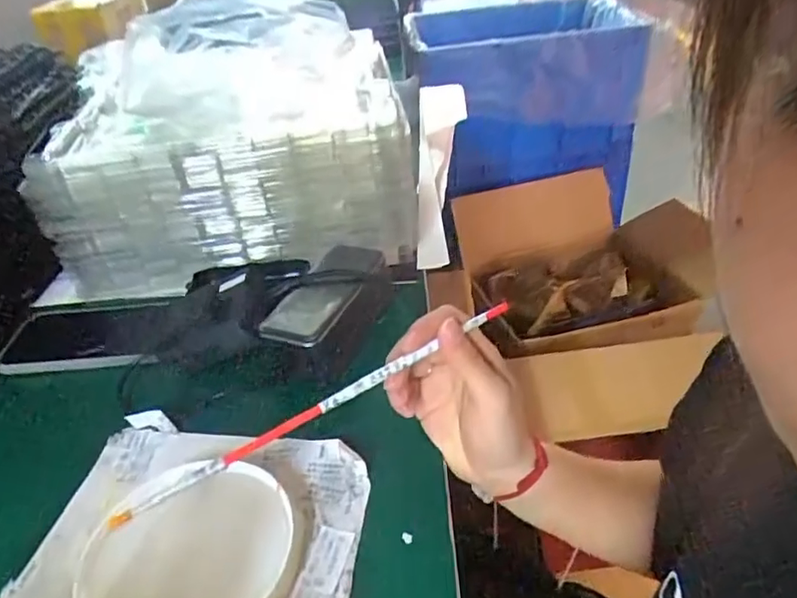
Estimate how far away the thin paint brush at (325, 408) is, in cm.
32.7
